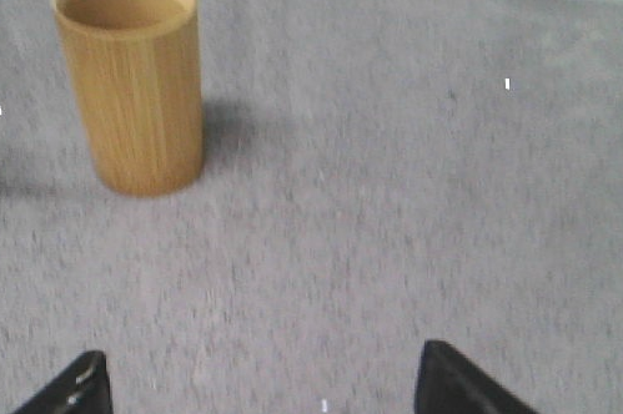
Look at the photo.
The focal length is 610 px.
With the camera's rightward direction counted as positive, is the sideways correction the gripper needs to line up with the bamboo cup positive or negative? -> Negative
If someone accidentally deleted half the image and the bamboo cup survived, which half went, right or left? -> Right
